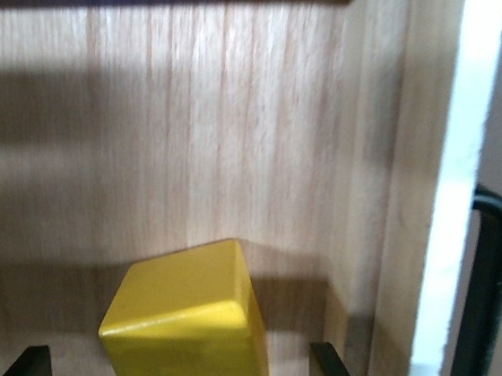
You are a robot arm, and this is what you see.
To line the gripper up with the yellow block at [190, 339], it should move 0.2 inches to the right and 0.6 inches up.
